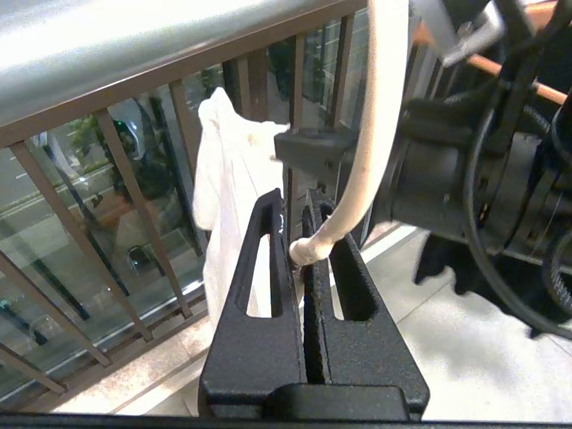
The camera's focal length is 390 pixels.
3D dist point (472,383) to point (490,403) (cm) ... 6.8
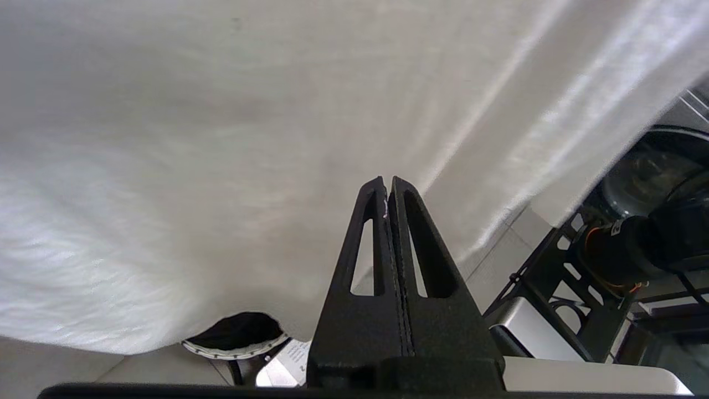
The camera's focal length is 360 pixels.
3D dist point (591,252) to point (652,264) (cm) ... 7.5
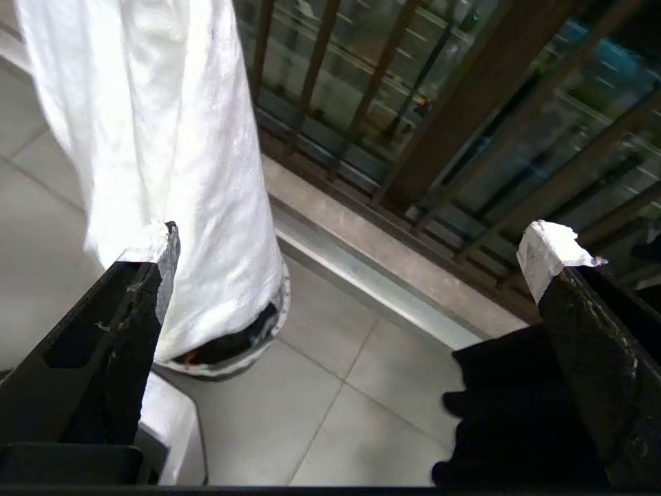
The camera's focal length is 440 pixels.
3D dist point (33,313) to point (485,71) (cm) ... 114.0
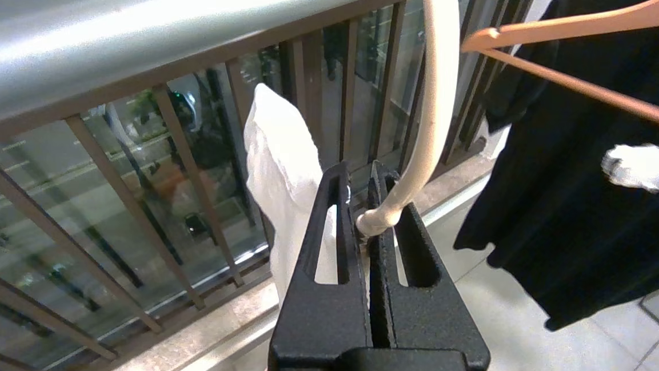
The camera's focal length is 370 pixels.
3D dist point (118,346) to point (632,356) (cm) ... 158.0
